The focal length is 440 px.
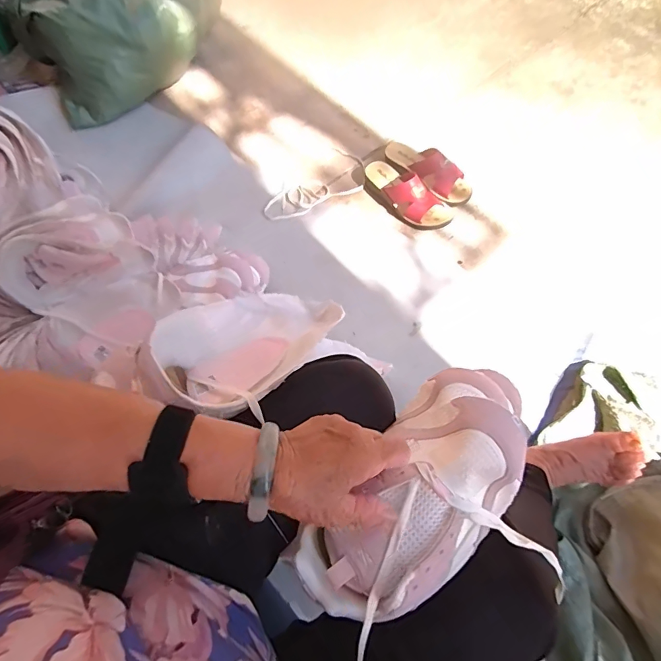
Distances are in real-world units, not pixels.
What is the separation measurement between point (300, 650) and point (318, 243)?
0.736 meters

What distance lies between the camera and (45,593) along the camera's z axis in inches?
8.76

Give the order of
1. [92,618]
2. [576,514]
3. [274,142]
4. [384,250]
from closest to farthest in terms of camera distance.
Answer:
[92,618], [576,514], [384,250], [274,142]

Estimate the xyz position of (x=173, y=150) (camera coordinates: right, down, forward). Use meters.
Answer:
(-0.369, -0.422, 1.031)

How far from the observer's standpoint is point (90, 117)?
1.142 m

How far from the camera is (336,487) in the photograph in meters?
0.298

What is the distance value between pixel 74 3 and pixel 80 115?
27.4 cm

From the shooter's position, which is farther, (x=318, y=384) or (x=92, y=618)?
(x=318, y=384)

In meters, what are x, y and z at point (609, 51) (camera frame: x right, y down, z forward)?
(0.765, -0.765, 1.202)

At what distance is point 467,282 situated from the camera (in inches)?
35.65

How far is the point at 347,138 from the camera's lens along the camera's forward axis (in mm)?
1073

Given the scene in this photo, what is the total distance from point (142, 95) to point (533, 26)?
109.9 cm

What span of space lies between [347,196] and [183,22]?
1.877 ft

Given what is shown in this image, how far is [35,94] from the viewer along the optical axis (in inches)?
44.66

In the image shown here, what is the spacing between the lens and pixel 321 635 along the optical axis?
430mm

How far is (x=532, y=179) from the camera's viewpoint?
975 millimetres

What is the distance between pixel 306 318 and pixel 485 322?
49.0cm

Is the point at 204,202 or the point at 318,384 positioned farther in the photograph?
the point at 204,202

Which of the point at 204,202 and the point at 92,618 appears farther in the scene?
the point at 204,202

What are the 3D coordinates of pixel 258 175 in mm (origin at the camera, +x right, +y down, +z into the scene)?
(-166, -358, 1016)

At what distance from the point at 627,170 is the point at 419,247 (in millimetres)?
508

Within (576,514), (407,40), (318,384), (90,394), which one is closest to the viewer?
(90,394)

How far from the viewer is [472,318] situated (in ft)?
2.840
